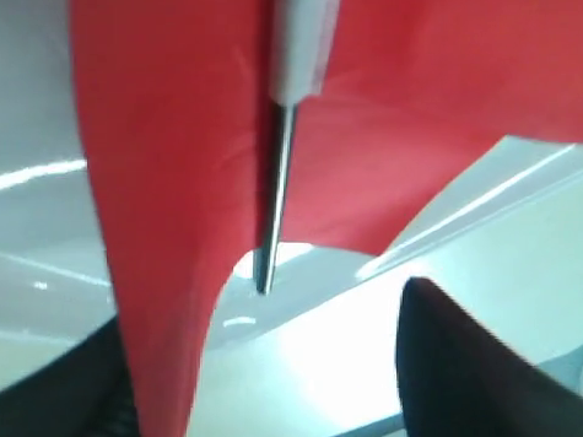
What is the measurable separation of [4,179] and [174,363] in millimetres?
54

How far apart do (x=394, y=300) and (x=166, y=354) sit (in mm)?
212

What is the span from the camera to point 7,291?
0.541 feet

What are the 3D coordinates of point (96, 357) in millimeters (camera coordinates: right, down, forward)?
(-27, 19, 84)

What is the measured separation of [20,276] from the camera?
16.1 centimetres

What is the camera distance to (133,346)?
88 millimetres

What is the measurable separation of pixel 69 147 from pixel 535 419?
0.314ft

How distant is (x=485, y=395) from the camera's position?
0.078m

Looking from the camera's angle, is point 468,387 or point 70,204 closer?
point 468,387

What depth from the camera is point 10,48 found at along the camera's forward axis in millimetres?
97

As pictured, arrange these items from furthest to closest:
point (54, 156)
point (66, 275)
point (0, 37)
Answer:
point (66, 275)
point (54, 156)
point (0, 37)

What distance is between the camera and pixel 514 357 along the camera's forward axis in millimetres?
90

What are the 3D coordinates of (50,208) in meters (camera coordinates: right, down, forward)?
(-0.055, -0.002, 0.139)

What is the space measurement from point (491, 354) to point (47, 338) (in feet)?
0.515

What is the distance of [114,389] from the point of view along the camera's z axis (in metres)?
0.076

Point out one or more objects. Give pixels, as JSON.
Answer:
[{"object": "red flag", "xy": [173, 118]}]

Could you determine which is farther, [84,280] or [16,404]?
[84,280]

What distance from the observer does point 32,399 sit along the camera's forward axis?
0.238ft
